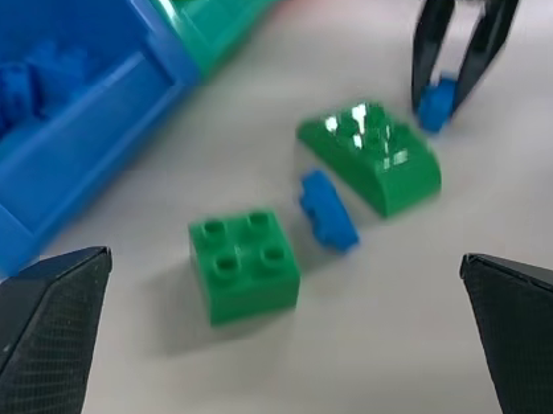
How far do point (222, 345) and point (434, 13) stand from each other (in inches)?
7.66

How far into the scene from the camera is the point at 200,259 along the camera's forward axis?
175mm

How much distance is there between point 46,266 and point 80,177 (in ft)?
0.344

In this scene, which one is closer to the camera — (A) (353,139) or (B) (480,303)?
(B) (480,303)

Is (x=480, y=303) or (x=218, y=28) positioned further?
(x=218, y=28)

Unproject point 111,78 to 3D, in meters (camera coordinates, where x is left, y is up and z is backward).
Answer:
(0.063, 0.049, -0.199)

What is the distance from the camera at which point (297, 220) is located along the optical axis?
21.9cm

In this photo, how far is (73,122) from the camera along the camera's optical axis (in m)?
0.183

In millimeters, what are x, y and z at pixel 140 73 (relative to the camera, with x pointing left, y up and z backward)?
(55, 54, -211)

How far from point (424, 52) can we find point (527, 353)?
215 mm

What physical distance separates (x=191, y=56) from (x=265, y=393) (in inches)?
5.75

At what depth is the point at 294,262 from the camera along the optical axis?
17.6cm

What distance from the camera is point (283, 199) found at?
228 millimetres

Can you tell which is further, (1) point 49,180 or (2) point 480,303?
(1) point 49,180

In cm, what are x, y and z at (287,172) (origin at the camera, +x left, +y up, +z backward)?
(-0.5, 1.5, -24.0)

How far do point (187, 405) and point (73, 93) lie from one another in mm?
143

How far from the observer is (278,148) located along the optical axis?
0.252 m

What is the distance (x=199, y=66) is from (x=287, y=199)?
0.233ft

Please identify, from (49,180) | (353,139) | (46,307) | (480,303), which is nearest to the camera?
(46,307)

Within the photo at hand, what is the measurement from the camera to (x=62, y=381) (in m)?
0.074

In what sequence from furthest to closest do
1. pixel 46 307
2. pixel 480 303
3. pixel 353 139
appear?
pixel 353 139, pixel 480 303, pixel 46 307

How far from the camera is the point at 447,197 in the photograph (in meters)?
0.234

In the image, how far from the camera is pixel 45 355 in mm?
68
